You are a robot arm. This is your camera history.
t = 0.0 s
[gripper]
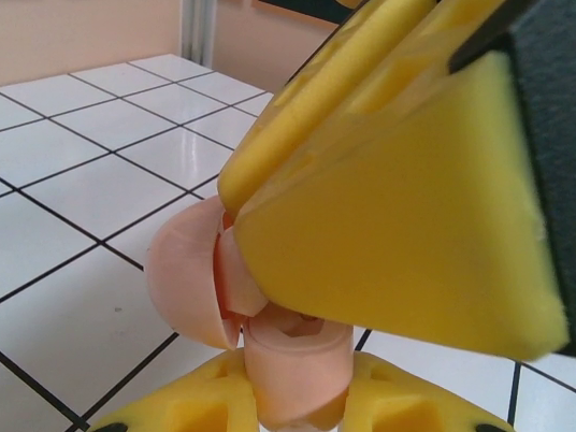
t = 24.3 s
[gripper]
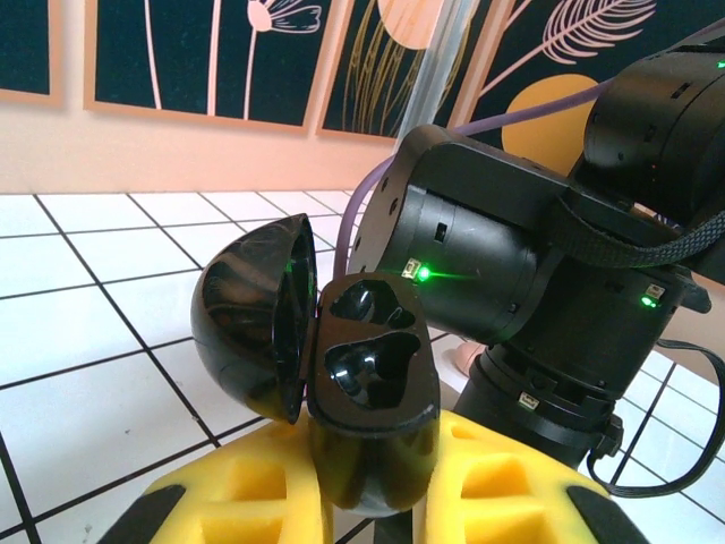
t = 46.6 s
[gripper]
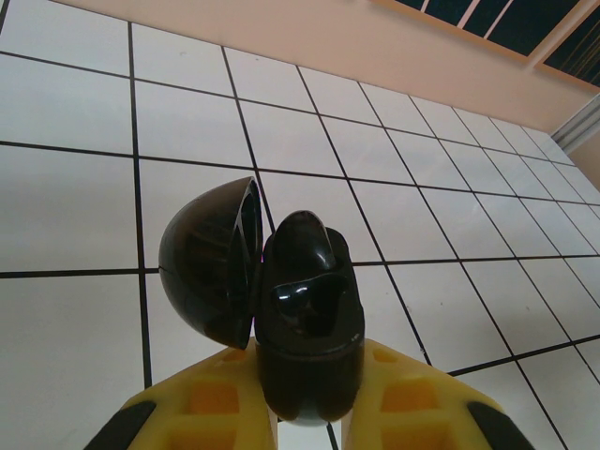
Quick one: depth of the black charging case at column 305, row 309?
It's roughly 7.3 centimeters from the lens.

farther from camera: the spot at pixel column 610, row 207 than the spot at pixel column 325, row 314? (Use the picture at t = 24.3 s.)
Yes

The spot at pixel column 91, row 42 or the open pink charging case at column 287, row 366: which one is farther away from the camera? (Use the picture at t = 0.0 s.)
The spot at pixel column 91, row 42, by depth.

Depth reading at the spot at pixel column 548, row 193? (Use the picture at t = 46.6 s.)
I'd estimate 57.9 centimeters.

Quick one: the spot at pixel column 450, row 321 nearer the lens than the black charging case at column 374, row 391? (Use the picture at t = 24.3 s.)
No

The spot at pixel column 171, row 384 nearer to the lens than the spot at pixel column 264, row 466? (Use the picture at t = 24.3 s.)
No

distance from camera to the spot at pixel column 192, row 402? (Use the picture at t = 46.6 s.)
About 7.0 centimeters.

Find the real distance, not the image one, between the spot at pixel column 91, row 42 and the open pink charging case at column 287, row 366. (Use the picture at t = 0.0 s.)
Around 63.6 centimeters, point to point.

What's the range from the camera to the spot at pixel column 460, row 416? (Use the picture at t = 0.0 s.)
Maybe 6.3 centimeters.

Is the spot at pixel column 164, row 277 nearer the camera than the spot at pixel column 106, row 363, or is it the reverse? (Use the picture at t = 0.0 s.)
It looks like the spot at pixel column 164, row 277 is nearer.

